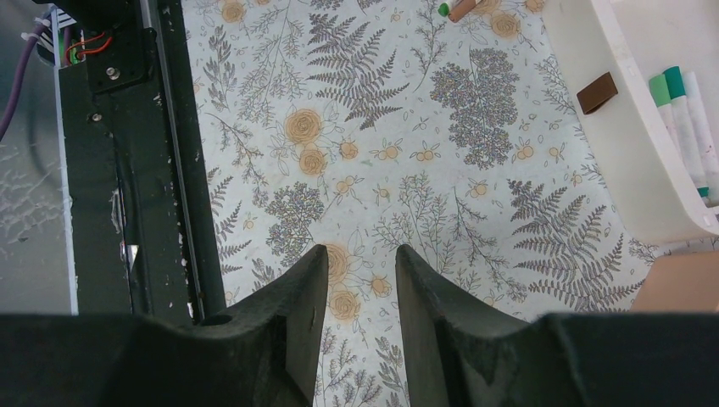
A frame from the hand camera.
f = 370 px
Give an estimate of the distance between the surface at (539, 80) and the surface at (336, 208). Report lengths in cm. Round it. 24 centimeters
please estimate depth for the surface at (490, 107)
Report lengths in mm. 369 millimeters
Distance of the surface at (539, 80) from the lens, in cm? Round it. 37 centimeters
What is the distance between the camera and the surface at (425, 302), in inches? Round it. 3 inches
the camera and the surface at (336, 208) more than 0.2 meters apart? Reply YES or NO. YES
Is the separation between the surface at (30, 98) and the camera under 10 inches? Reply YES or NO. NO
